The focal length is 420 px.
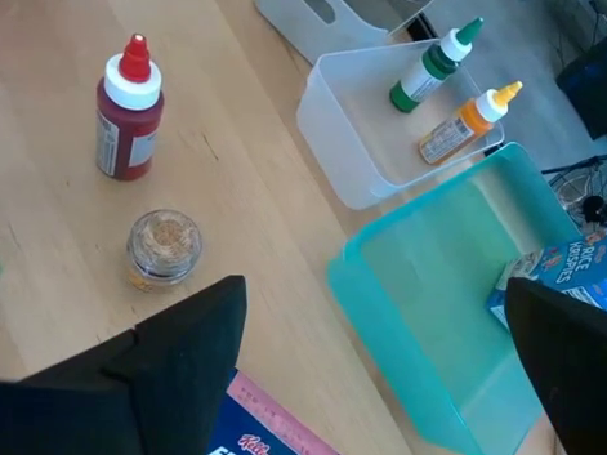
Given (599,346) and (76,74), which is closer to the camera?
(599,346)

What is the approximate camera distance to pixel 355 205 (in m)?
0.367

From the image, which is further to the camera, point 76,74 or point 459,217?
point 459,217

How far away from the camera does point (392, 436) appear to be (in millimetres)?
315

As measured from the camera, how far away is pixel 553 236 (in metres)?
0.424

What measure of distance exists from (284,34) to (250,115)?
108 mm

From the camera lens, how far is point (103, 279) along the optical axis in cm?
27.7

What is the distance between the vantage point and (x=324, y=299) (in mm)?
334

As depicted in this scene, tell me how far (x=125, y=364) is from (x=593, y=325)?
0.080 m

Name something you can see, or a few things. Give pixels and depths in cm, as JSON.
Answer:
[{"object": "bin", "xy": [362, 105], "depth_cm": 43.1}, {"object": "tray", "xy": [447, 311], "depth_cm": 38.1}]

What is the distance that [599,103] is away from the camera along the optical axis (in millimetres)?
2291

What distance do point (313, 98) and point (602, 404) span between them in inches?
12.34

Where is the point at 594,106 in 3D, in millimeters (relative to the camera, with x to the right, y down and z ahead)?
(1731, -721, 2320)

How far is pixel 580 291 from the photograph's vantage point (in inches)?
12.46

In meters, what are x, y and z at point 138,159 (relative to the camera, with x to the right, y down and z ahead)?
(-0.106, -0.044, 0.280)

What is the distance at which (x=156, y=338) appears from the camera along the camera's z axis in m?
0.073

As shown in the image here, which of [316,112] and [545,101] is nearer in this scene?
[316,112]

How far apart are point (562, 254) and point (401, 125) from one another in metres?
0.206
